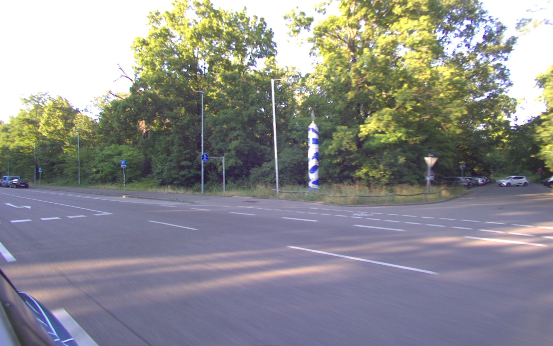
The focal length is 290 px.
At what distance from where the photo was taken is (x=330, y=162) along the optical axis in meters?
20.4

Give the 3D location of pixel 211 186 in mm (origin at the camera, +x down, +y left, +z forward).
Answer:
(1400, 5835, 27567)

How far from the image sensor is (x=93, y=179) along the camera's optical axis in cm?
4396

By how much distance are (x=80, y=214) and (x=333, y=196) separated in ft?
41.3

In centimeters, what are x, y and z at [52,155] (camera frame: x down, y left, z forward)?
(-301, 4068, 5323)

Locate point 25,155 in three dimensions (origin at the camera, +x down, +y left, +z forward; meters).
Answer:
(-3.26, 50.64, 59.03)

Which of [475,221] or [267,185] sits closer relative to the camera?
[475,221]

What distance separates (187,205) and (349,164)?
37.0 ft

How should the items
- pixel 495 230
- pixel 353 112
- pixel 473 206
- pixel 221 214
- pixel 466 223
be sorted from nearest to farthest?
pixel 495 230
pixel 466 223
pixel 221 214
pixel 473 206
pixel 353 112

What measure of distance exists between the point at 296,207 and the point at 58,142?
188 ft

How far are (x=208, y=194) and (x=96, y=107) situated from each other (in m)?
59.9

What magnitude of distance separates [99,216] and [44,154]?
56.0 metres

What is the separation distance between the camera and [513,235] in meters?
7.44

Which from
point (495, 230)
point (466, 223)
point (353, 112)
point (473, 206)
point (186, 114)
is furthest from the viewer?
point (186, 114)

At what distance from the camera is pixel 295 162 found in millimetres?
22183

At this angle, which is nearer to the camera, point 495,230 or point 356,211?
point 495,230

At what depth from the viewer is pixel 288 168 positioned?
2308 cm

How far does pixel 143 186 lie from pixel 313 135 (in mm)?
23657

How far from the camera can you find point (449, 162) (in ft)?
93.9

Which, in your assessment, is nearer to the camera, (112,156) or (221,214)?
(221,214)

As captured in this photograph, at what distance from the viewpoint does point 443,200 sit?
19030 mm

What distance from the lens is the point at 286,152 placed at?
2344 cm

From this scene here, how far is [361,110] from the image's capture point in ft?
73.2
